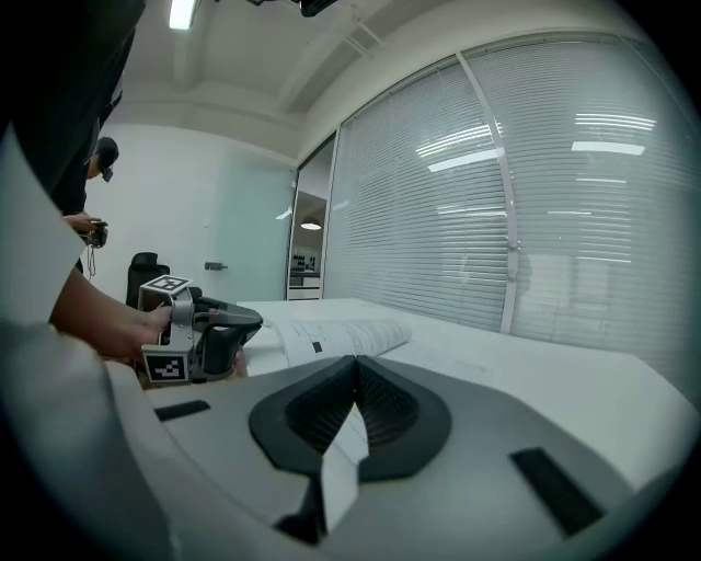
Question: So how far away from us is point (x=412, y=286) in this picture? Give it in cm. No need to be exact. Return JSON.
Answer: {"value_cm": 68}

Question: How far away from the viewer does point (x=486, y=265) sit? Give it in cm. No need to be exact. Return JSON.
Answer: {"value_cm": 47}

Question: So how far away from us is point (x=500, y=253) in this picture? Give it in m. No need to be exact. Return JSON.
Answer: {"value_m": 0.43}

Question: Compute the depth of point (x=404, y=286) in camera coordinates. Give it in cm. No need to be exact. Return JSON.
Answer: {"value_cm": 71}

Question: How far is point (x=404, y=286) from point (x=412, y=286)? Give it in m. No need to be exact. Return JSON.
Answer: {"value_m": 0.04}

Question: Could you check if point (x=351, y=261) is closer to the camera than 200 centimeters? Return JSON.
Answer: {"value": true}

